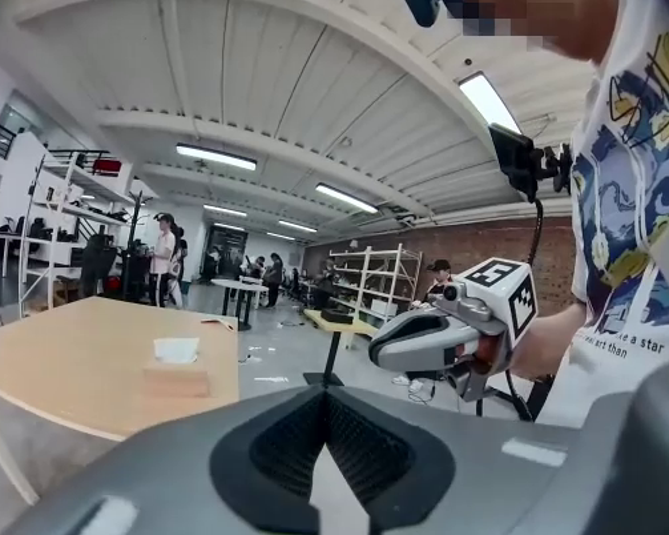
The actual distance between the tissue box at column 177, row 379 and the spot at column 161, row 334 is close to 1.6 ft.
Along the viewing axis, the spot at column 210, row 192 lies beyond the spot at column 294, row 103 by 9.2 ft.
Of the pair the tissue box at column 177, row 379 and the spot at column 269, row 232, the one farther out is the spot at column 269, row 232.
The depth at the spot at column 168, row 377 is 1.2 ft.
The depth at the spot at column 161, row 334 is 2.2 ft.
Seen from the camera, the spot at column 168, row 152 lies at a depth of 8.9 ft.
Along the camera's viewing axis, the spot at column 471, row 320 is 0.6 ft out.
